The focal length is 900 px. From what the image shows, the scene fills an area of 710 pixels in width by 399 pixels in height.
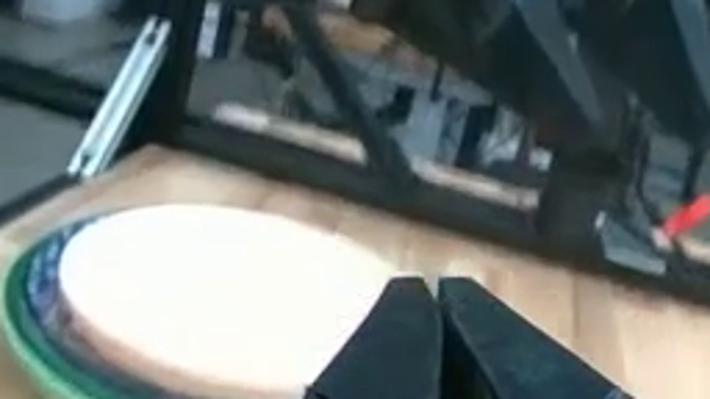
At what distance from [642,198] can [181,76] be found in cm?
40.0

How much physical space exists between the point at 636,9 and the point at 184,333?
9.74 inches

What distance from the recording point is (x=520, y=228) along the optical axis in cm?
75.5

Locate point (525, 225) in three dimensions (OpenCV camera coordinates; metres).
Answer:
(0.144, 0.022, 0.761)

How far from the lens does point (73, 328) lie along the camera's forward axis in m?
0.401

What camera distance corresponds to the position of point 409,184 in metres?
0.773

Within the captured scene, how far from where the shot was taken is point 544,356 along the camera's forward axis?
84mm

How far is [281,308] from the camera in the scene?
1.471 feet

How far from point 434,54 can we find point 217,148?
0.556 m

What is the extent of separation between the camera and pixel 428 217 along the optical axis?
76.4 cm

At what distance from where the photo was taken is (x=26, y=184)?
2.117 ft

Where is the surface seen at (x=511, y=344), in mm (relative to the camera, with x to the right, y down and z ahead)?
(15, 14, 86)

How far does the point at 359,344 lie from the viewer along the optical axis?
0.086 metres

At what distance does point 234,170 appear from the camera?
773mm

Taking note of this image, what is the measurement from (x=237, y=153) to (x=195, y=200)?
103mm

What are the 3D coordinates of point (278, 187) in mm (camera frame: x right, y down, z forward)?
(-63, -11, 763)

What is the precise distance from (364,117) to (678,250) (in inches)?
11.42
